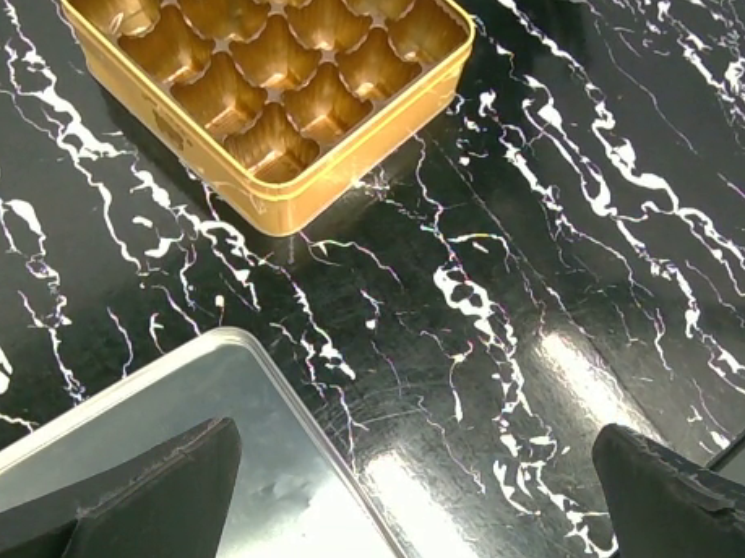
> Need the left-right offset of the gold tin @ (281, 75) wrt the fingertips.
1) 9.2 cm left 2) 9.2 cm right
1)
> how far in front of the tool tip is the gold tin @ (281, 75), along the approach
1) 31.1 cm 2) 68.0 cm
1)
